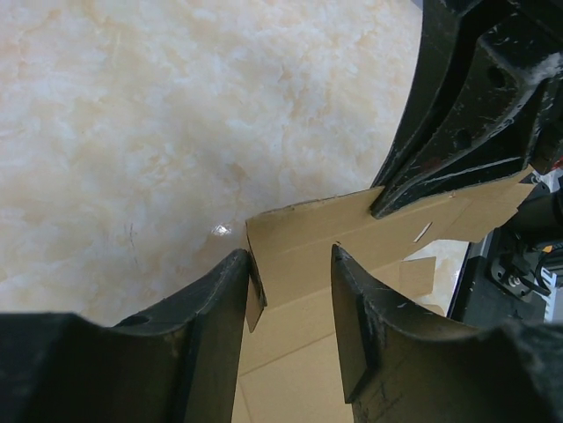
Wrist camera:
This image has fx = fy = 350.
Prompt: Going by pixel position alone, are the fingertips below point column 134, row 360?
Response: no

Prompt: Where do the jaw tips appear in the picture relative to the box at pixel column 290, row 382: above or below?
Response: above

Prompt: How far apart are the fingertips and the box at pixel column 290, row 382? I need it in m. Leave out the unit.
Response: 0.192

